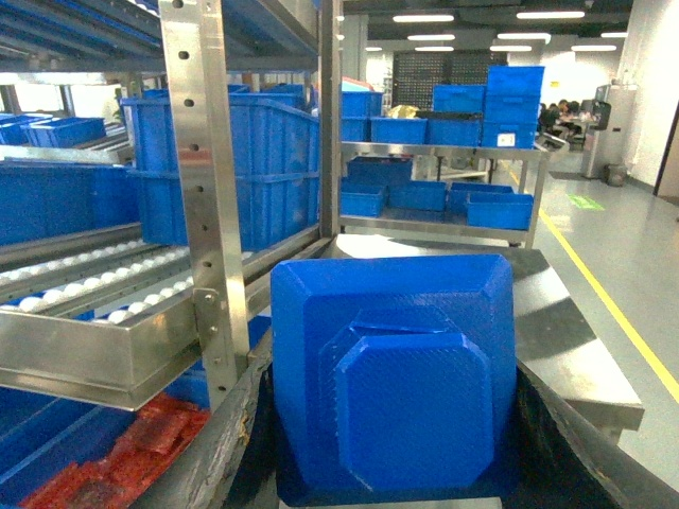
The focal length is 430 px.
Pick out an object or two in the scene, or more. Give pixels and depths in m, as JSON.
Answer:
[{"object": "rack", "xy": [207, 203], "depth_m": 0.551}]

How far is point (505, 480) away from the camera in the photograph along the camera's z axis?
7.8 cm

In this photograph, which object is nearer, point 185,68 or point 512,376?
point 512,376

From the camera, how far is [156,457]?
0.96 metres

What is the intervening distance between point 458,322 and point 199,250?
548 mm

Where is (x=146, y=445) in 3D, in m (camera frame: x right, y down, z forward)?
(-0.463, 0.418, 0.985)

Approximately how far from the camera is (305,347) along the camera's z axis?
0.07m

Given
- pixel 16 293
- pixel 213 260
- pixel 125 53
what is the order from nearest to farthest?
pixel 213 260 < pixel 16 293 < pixel 125 53

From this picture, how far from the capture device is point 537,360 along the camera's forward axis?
657 millimetres

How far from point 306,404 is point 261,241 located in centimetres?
94.0

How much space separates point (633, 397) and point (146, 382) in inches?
24.67

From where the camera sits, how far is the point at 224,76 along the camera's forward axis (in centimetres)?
52.3

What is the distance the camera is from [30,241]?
0.90 m

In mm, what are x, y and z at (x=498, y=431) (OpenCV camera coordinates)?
(27, 31, 79)

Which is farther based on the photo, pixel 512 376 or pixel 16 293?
pixel 16 293

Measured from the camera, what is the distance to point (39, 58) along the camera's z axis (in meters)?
1.38

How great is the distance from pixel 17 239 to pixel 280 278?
1030 mm

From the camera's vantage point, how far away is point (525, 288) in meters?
0.91
